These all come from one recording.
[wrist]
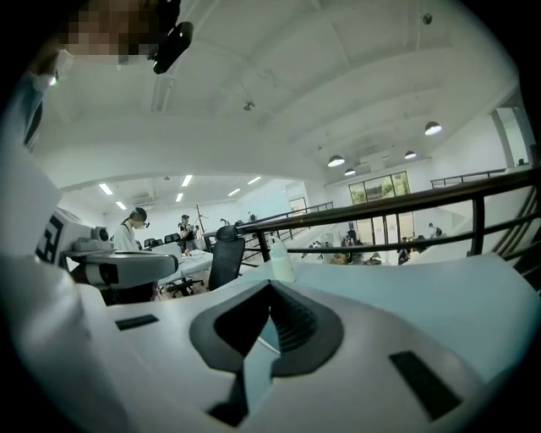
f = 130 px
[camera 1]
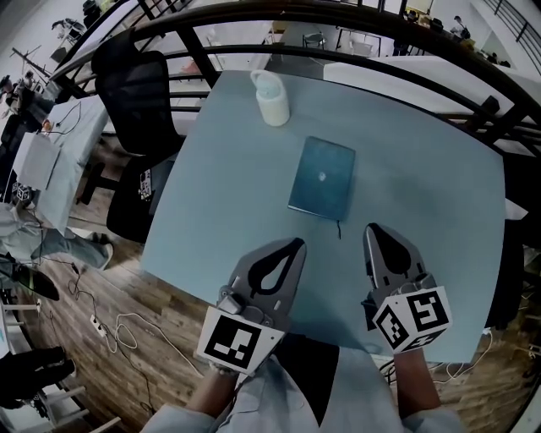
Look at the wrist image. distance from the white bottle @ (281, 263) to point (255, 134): 360 centimeters
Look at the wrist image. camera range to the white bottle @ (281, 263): 49 centimeters
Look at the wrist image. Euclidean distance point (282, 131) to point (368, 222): 574 centimeters
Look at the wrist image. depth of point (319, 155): 507 centimeters
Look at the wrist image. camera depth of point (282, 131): 353 centimeters
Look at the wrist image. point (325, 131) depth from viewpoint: 363 centimeters
